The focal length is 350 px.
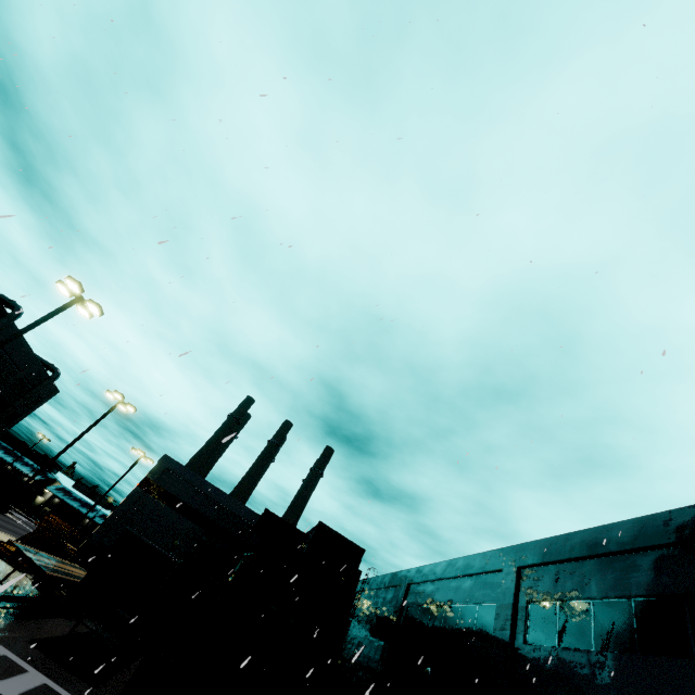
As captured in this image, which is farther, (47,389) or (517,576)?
(47,389)

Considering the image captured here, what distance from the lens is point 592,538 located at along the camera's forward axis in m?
12.7

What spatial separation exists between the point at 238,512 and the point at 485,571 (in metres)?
23.6

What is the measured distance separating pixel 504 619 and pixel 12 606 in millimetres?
19688

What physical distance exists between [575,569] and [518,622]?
3.32 metres

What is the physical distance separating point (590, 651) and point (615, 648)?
2.59 feet

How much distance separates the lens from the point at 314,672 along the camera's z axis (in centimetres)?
1252

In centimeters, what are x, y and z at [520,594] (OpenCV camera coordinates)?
(723, 1031, 1451)

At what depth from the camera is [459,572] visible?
18844mm

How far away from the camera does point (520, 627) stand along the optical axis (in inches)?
536

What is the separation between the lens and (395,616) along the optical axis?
22.6 metres

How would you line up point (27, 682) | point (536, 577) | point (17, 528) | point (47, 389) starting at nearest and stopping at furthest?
point (27, 682) < point (536, 577) < point (17, 528) < point (47, 389)

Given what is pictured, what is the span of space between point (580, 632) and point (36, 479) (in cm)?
10119

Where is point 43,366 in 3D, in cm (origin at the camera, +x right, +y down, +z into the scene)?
(-4370, 274, 5003)

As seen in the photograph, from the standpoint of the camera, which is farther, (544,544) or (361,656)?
(361,656)

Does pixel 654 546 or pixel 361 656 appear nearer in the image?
pixel 654 546

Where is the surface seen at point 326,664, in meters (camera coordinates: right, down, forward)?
(-0.80, 11.96, 13.13)

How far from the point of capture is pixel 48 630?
14055 millimetres

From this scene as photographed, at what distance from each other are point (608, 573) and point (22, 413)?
67.7m

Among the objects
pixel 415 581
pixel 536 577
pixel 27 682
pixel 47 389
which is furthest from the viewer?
pixel 47 389

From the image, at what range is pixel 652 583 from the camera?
1027cm

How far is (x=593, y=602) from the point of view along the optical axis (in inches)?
460

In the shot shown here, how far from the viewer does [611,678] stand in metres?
9.87
